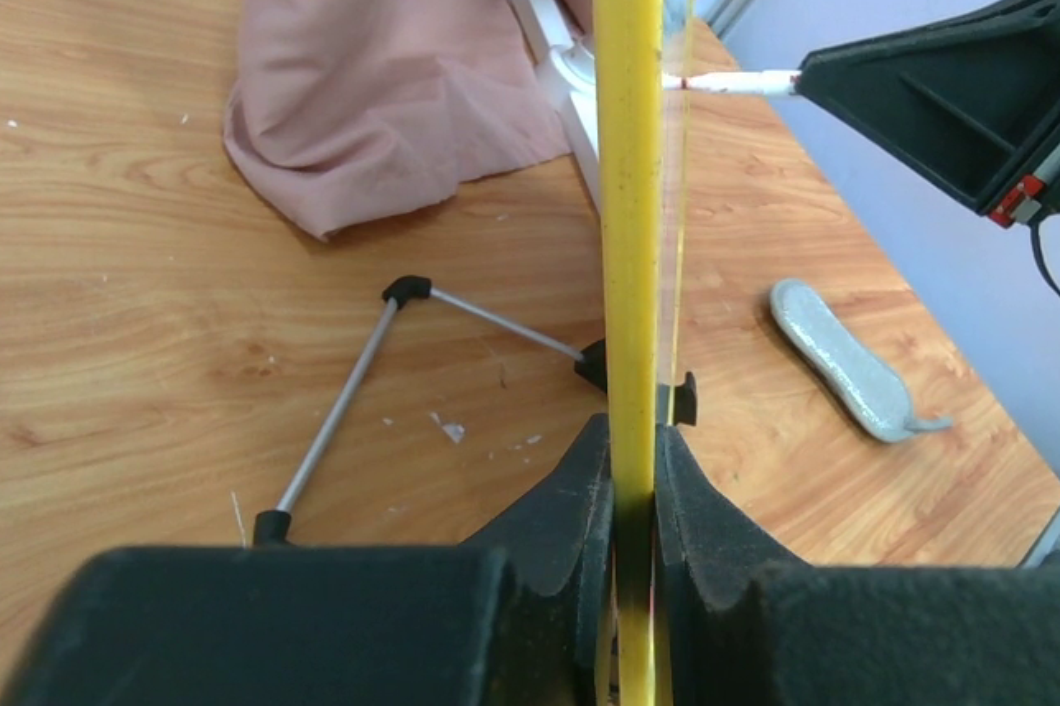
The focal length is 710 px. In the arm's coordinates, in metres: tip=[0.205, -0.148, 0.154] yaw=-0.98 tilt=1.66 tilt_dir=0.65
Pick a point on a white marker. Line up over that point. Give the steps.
White marker: pixel (776, 81)
Going straight down, the gripper lands at: (383, 671)
Gap right in the image ≈ 0.039 m
Gap up in the image ≈ 0.165 m
Image right, in the arm's axes = (cos(yaw), sin(yaw)) = (cos(-0.98), sin(-0.98)) = (0.557, -0.830)
Image up, in the arm's axes = (-sin(yaw), cos(yaw)) = (0.830, 0.557)
Move = gap right × image right + gap up × image up = 0.039 × (0.557, -0.830) + 0.165 × (0.830, 0.557) = (0.159, 0.060) m
Goal = tip + move = (0.205, -0.148) + (0.159, 0.060) = (0.364, -0.088) m
Distance to move = √(0.159² + 0.060²) = 0.170 m
Already lined up (within 0.02 m)? 0.170 ≥ 0.02, so no
